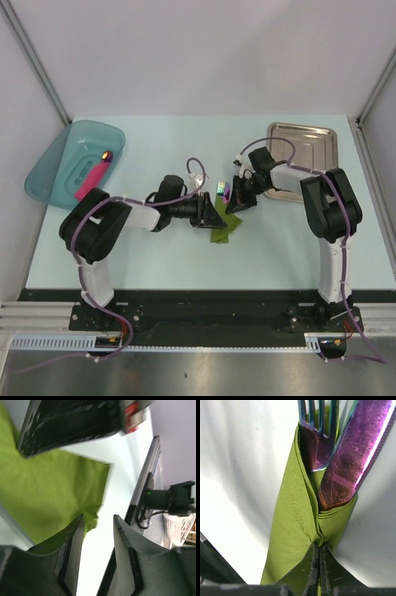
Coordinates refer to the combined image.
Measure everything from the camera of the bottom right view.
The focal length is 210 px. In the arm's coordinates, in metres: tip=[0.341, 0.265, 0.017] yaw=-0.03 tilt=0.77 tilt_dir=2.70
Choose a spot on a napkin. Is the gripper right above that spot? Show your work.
Napkin: at (289, 528)
Spot straight below the gripper: (325, 542)
Gap right in the picture ≈ -0.024 m
Gap up in the picture ≈ 0.008 m
Picture right, in the arm's axes = (cos(yaw), sin(yaw)) = (cos(-0.03), sin(-0.03)) = (1.000, -0.030)
Picture up, in the arm's axes = (-sin(yaw), cos(yaw)) = (0.030, 1.000)
Move = gap right * picture right + gap up * picture up = -0.024 * (1.000, -0.030) + 0.008 * (0.030, 1.000) = (-0.024, 0.009) m
Goal = tip + move = (0.341, 0.265) + (-0.024, 0.009) = (0.317, 0.274) m
Length of the move = sqrt((-0.024)^2 + 0.009^2) = 0.026 m
Lined up (within 0.02 m)? 0.026 >= 0.02, so no
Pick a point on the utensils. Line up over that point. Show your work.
Utensils: at (346, 461)
Spot straight below the gripper: (325, 542)
Gap right in the picture ≈ 0.022 m
Gap up in the picture ≈ 0.067 m
Picture right, in the arm's axes = (cos(yaw), sin(yaw)) = (cos(-0.03), sin(-0.03)) = (1.000, -0.030)
Picture up, in the arm's axes = (-sin(yaw), cos(yaw)) = (0.030, 1.000)
Move = gap right * picture right + gap up * picture up = 0.022 * (1.000, -0.030) + 0.067 * (0.030, 1.000) = (0.024, 0.066) m
Goal = tip + move = (0.341, 0.265) + (0.024, 0.066) = (0.365, 0.331) m
Length of the move = sqrt(0.024^2 + 0.066^2) = 0.070 m
Lined up before moving (within 0.02 m)? 0.070 >= 0.02, so no
